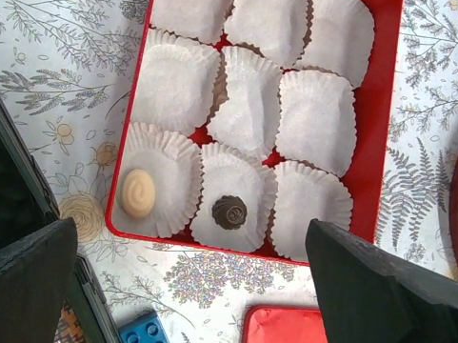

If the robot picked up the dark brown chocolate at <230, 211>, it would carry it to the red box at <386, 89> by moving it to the right in the frame.
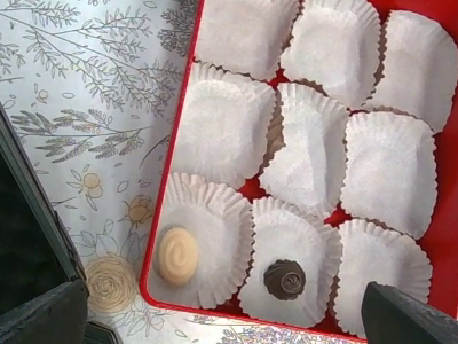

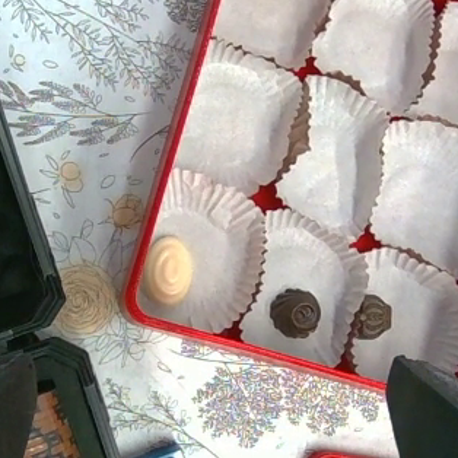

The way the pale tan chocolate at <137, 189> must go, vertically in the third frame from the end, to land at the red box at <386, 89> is up.
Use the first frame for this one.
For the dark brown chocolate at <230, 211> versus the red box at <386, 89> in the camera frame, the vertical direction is down.
